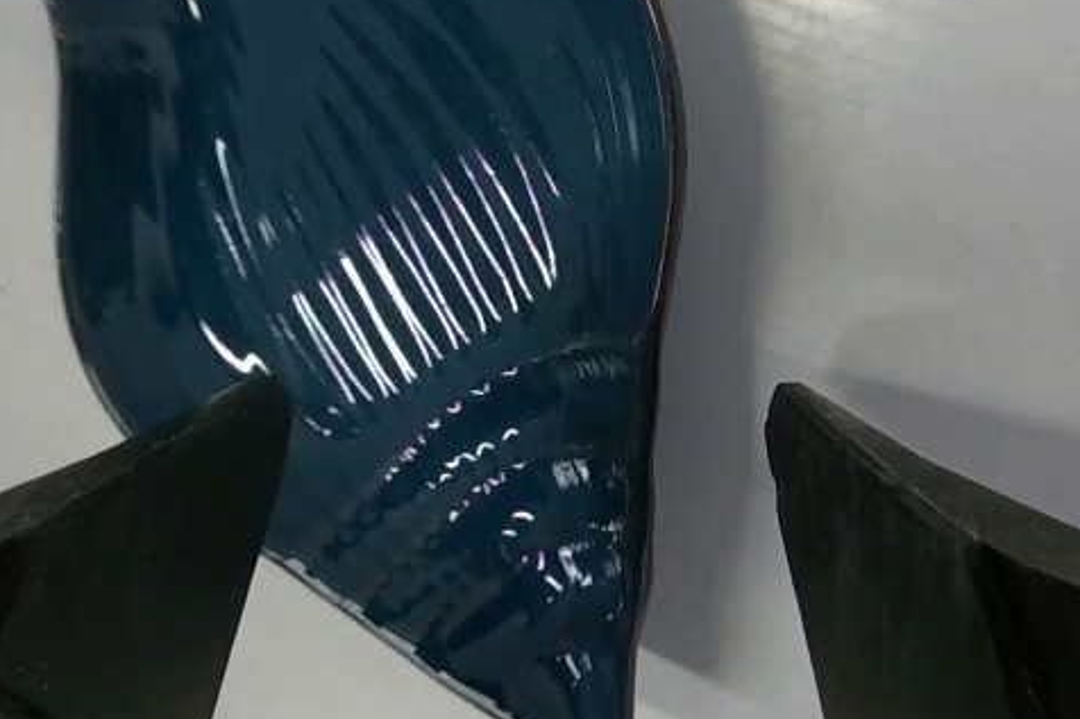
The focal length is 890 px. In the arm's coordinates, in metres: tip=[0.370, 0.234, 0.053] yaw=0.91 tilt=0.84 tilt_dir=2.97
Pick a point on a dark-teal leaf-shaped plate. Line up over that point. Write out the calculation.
Dark-teal leaf-shaped plate: at (357, 252)
Spot straight below the gripper: (563, 381)
Gap right in the picture: about -0.050 m
Gap up in the picture: about 0.021 m
Picture right, in the arm's axes = (cos(yaw), sin(yaw)) = (cos(0.91), sin(0.91)) = (0.614, 0.790)
Picture up, in the arm's axes = (-sin(yaw), cos(yaw)) = (-0.790, 0.614)
Move = gap right * picture right + gap up * picture up = -0.050 * (0.614, 0.790) + 0.021 * (-0.790, 0.614) = (-0.047, -0.027) m
Target = tip + move = (0.370, 0.234) + (-0.047, -0.027) = (0.323, 0.207) m
Length of the move = sqrt((-0.047)^2 + (-0.027)^2) = 0.054 m
Lined up already (within 0.02 m)? 0.054 >= 0.02, so no
